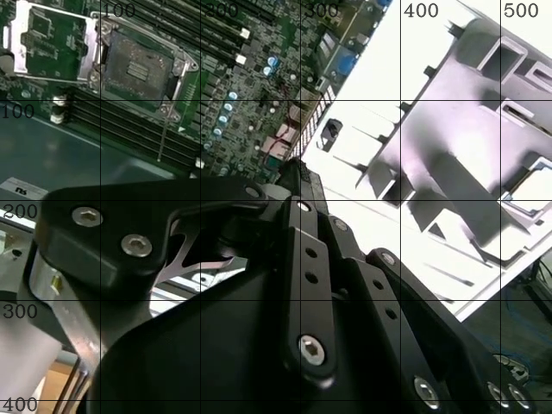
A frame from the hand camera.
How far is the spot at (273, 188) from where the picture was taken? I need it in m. 0.137
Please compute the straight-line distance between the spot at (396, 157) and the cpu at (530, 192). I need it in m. 0.155
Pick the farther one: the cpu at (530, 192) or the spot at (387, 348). cpu at (530, 192)
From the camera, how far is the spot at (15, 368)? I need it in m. 0.383
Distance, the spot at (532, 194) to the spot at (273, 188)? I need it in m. 0.373
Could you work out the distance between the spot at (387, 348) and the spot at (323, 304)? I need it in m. 0.017
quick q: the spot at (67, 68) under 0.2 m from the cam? no
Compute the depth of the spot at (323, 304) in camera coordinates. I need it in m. 0.079
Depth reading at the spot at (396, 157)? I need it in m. 0.377
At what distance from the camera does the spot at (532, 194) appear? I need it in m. 0.376
